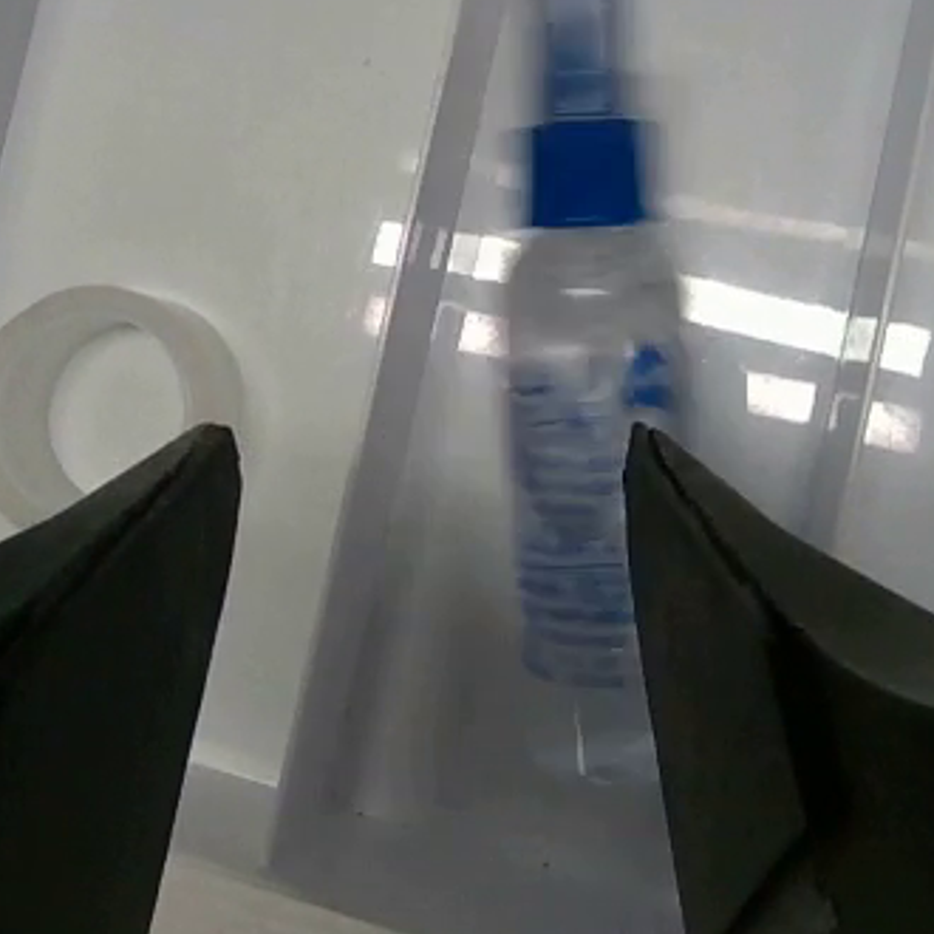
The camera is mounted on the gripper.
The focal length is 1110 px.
[INFO] fingertip-to-bottle near [592, 287] lateral offset: 2.8 centimetres right
[INFO] the bottle near [592, 287] ahead of fingertips along the approach axis: 6.0 centimetres
